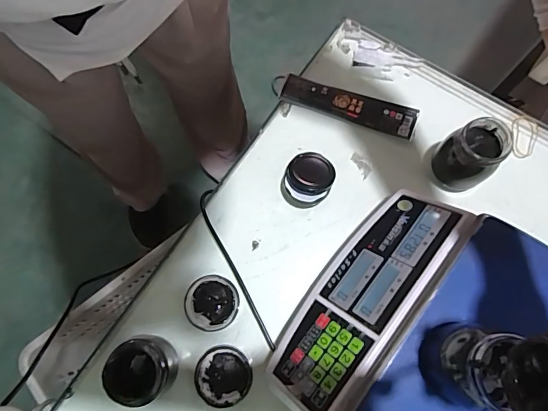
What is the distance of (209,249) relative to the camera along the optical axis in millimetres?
525

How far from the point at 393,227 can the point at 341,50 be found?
27.8 centimetres

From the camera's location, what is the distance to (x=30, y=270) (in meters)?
1.128

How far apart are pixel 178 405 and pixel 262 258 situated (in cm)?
19.4

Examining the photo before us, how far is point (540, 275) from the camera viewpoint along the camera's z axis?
38.6 centimetres

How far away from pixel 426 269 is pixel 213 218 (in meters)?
0.259

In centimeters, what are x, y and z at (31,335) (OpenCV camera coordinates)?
(-62.7, 33.5, 106.5)

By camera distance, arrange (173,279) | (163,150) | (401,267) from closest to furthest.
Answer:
(401,267) → (173,279) → (163,150)

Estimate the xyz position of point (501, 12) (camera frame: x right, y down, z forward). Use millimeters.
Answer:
(722, -614, 1309)

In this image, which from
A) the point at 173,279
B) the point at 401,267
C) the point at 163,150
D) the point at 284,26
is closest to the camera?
the point at 401,267

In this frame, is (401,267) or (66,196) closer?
(401,267)

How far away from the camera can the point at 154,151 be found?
1097 mm

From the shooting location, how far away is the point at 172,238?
84.5cm

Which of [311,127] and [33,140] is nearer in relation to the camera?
[311,127]

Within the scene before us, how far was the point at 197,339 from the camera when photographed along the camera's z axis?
19.59 inches

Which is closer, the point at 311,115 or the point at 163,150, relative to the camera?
the point at 311,115

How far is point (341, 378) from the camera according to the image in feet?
1.278

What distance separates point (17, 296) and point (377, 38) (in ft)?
3.563

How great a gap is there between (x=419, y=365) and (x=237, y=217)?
269 mm

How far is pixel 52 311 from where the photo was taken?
1.103 metres

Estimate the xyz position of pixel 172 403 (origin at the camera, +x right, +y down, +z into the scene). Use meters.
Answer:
(-0.117, 0.228, 0.474)

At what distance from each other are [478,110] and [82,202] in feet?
3.504

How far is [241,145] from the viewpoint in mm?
1047
